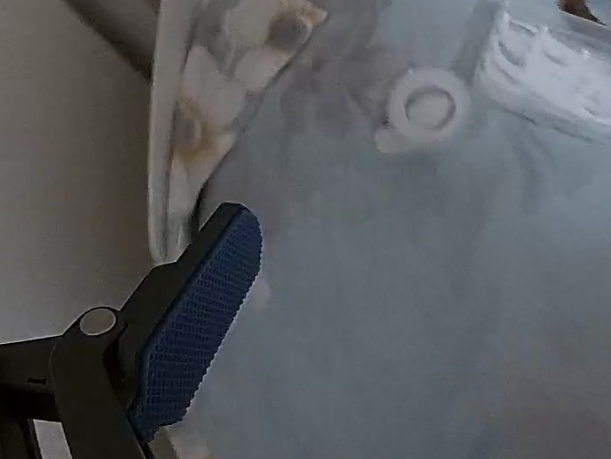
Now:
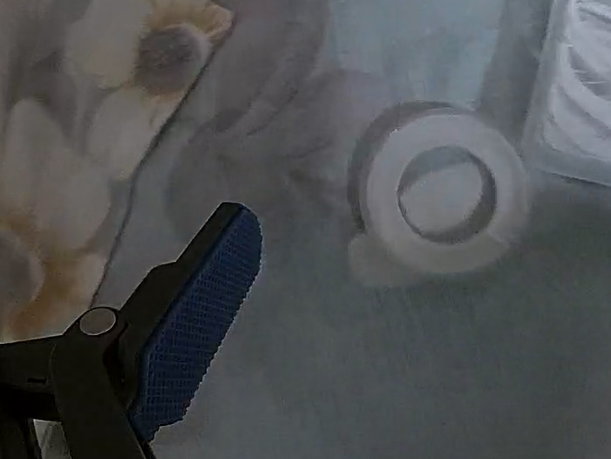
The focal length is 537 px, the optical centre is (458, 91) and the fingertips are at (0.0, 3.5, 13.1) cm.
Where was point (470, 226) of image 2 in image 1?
[441, 124]
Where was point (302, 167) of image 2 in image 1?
[357, 91]
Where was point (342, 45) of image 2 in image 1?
[384, 33]
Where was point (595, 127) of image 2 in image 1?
[509, 80]
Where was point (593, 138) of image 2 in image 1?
[507, 85]
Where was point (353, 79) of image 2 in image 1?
[388, 51]
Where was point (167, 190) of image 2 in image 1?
[282, 98]
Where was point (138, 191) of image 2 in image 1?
[264, 97]
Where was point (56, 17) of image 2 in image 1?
[216, 4]
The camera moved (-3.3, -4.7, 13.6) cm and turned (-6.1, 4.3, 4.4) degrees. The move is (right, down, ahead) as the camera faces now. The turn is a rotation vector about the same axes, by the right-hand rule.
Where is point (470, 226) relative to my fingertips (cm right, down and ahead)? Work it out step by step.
In image 1: (441, 124)
Lens distortion: small
With the camera's turn undone = (441, 124) rotated by (6.1, -4.3, -4.4) degrees = (401, 70)
Disparity in y = 70 − 226 = -156 px
Pixels from centre = 70 − 91 = -21 px
Depth = (focal length × move down − pixels from centre × move ahead) / disparity = (537 × (-4.7) − (-21) × 13.6) / (-156) = (-2523.9 − (-285.6)) / (-156) = -2238.3 / (-156) = 14.3 cm
Right of the camera = (x − centre x) × depth / focal length = (470 − 458) × 14.3 / 537 = 0.3 cm
Down from the camera = (y − centre y) × depth / focal length = (226 − 91) × 14.3 / 537 = 3.6 cm
From the fingertips = (right, down, depth) − fingertips = (0.3, 3.6, 14.3) − (0.0, 3.5, 13.1) = (0.3, 0.1, 1.2) cm
Between the fingers? maybe
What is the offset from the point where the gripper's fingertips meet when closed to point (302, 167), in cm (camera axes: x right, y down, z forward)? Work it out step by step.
In image 1: (357, 91)
Lens distortion: small
With the camera's turn undone = (357, 91) rotated by (6.1, -4.3, -4.4) degrees = (312, 43)
Disparity in y = 43 − 167 = -124 px
Pixels from centre = 43 − 91 = -48 px
Depth = (focal length × move down − pixels from centre × move ahead) / disparity = (537 × (-4.7) − (-48) × 13.6) / (-124) = (-2523.9 − (-652.8)) / (-124) = -1871.1 / (-124) = 15.1 cm
Right of the camera ≈ -4.6 cm
Down from the camera ≈ 2.2 cm
From the fingertips = (right, down, depth) − fingertips = (-4.6, 2.2, 15.1) − (0.0, 3.5, 13.1) = (-4.6, -1.3, 2.0) cm
Between the fingers? no
